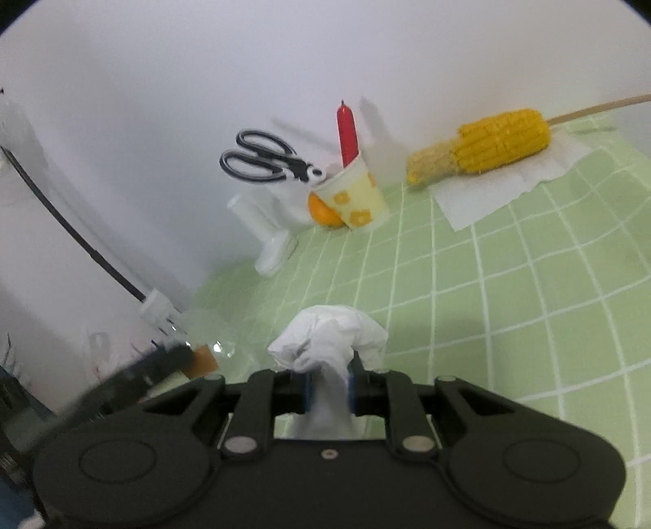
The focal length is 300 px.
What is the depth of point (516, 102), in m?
0.248
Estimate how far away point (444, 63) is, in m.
0.245
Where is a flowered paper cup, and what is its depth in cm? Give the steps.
Position in the image: (353, 193)
Opposite edges: (337, 213), (376, 184)
Size in pixels = sqrt((376 - 337)^2 + (213 - 184)^2) = 49 px
Actual size ≈ 5.3 cm
Depth = focal length * actual size / size in pixels = 300 * 5.3 / 49 = 32.4 cm
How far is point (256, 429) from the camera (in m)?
0.060
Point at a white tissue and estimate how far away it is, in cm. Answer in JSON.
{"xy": [466, 199], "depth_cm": 26.2}
